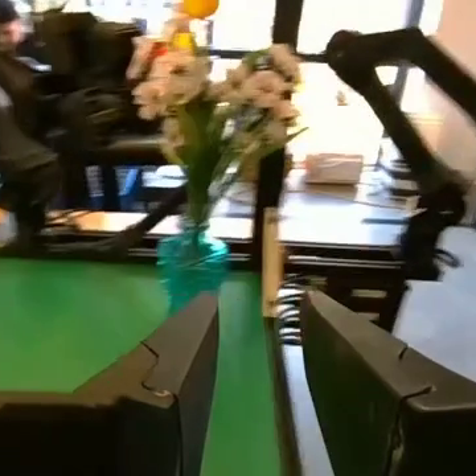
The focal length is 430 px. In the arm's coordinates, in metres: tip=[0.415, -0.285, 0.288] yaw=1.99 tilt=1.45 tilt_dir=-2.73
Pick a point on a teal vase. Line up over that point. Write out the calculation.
Teal vase: at (189, 265)
Where the gripper would land: below the picture
Error right in the picture ~ -0.026 m
Error up in the picture ~ 0.389 m
Picture right, in the arm's axes = (cos(yaw), sin(yaw)) = (cos(1.99), sin(1.99)) = (-0.407, 0.913)
Picture up, in the arm's axes = (-sin(yaw), cos(yaw)) = (-0.913, -0.407)
Move = error right * picture right + error up * picture up = -0.026 * (-0.407, 0.913) + 0.389 * (-0.913, -0.407) = (-0.345, -0.182) m
Goal = tip + move = (0.415, -0.285) + (-0.345, -0.182) = (0.070, -0.467) m
Distance to move = sqrt((-0.345)**2 + (-0.182)**2) = 0.390 m
Lined up to begin with (within 0.02 m)? 0.390 >= 0.02, so no
